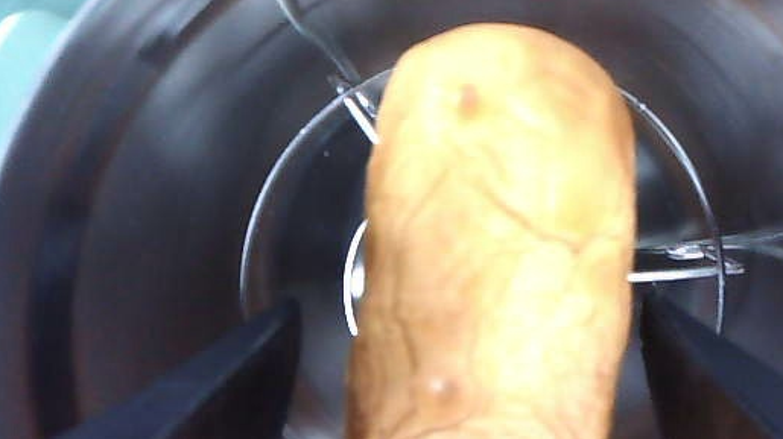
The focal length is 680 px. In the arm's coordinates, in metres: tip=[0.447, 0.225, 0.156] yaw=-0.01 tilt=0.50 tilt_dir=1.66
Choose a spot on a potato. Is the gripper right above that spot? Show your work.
Potato: pixel (490, 345)
Where the gripper would land: (475, 318)
Offset right in the image ≈ 0.002 m
Offset up in the image ≈ -0.002 m
Image right, in the arm's axes = (cos(yaw), sin(yaw)) = (cos(-0.01), sin(-0.01)) = (1.000, -0.010)
Image up, in the arm's axes = (-sin(yaw), cos(yaw)) = (0.010, 1.000)
Move = offset right · image right + offset up · image up = 0.002 · (1.000, -0.010) + (-0.002) · (0.010, 1.000) = (0.002, -0.002) m
Target = tip + move = (0.447, 0.225) + (0.002, -0.002) = (0.449, 0.223) m
Length of the move = √(0.002² + (-0.002)²) = 0.003 m
Lined up (within 0.02 m)? 0.003 < 0.02, so yes
